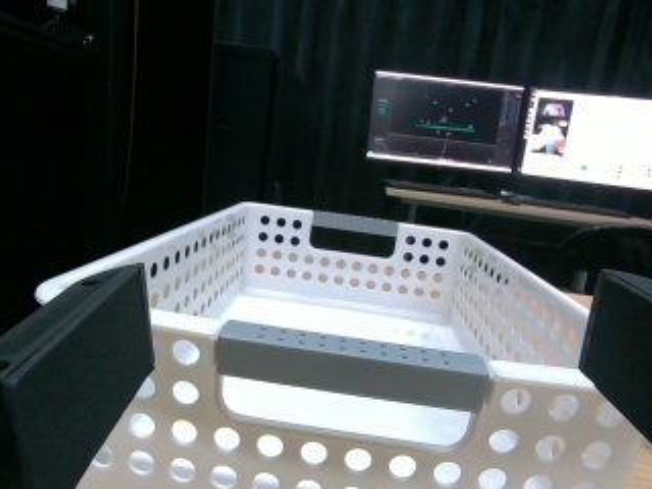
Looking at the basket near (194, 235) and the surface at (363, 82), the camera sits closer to the basket near (194, 235).
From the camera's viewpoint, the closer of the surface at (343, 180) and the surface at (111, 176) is the surface at (111, 176).
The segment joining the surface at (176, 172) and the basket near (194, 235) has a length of 1.17m.
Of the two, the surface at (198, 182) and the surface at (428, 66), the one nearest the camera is the surface at (198, 182).
